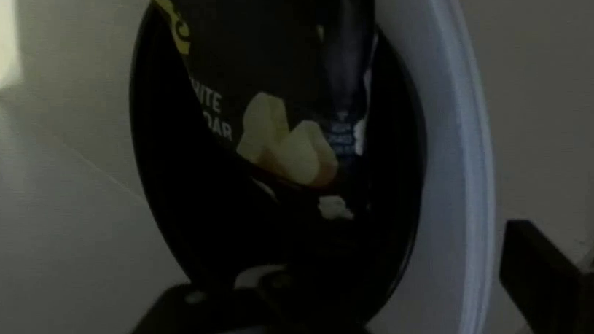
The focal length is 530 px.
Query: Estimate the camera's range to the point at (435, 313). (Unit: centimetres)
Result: ~25.6 cm.
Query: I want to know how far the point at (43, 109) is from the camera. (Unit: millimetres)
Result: ~519 mm.
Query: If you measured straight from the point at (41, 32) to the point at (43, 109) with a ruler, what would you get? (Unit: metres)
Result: ~0.077 m.
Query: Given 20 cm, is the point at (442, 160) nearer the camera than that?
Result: No.
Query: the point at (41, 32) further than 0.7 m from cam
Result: No.
